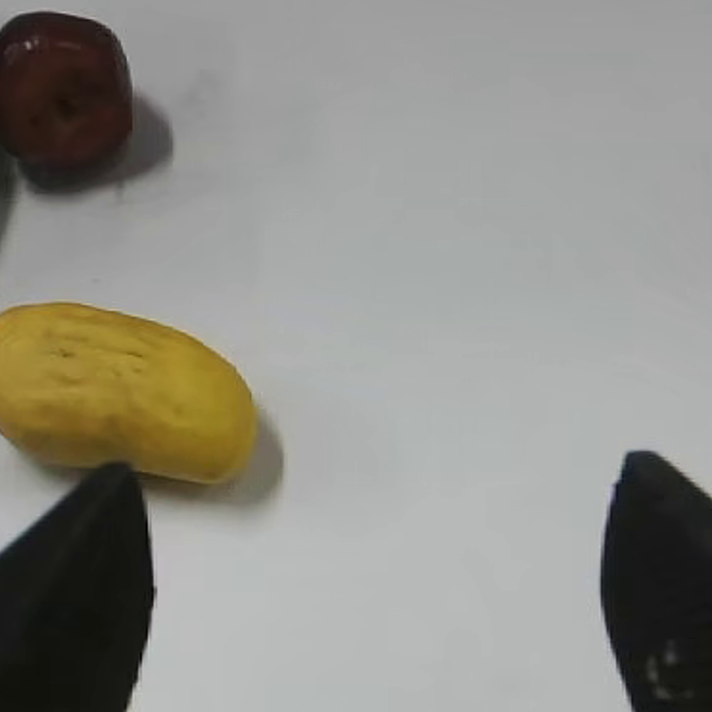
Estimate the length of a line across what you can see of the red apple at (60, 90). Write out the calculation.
True span: about 7.2 cm
Opposite edges: (4, 147), (114, 37)
Span in the image = sqrt((114 - 4)^2 + (147 - 37)^2) = 156 px
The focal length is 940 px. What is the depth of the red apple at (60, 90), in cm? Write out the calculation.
Depth = focal length * true span / span in the image = 940 * 7.2 / 156 = 43.4 cm
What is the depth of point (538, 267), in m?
0.426
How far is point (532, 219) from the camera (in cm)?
44.4
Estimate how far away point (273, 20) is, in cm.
54.1
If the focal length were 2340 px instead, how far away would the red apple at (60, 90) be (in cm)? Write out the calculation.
Depth = focal length * true span / span in the image = 2340 * 7.2 / 156 = 108.0 cm
